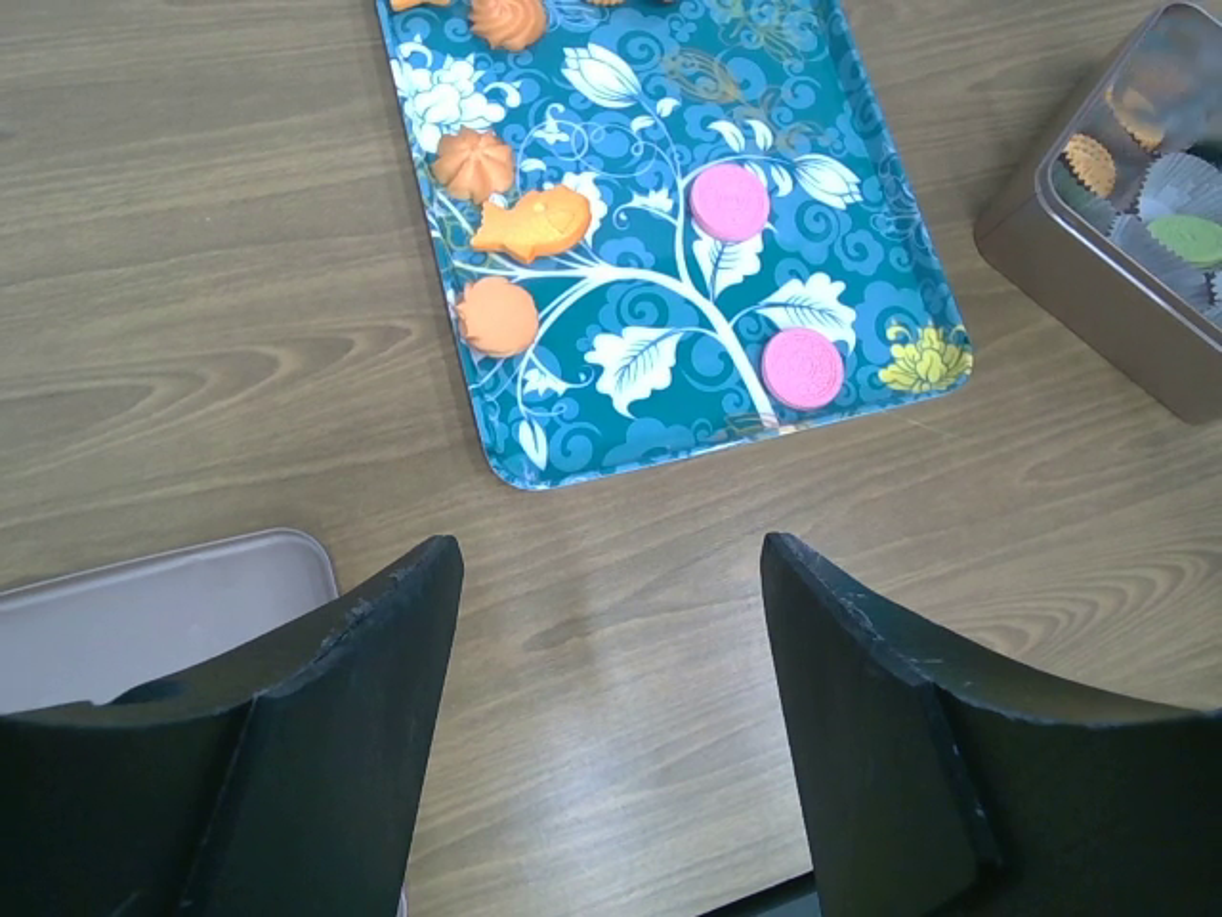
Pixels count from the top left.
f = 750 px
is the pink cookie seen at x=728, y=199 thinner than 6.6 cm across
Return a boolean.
true
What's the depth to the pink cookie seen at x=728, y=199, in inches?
15.9
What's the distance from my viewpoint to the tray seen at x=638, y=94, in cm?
41.5
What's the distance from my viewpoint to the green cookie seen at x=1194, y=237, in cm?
42.9
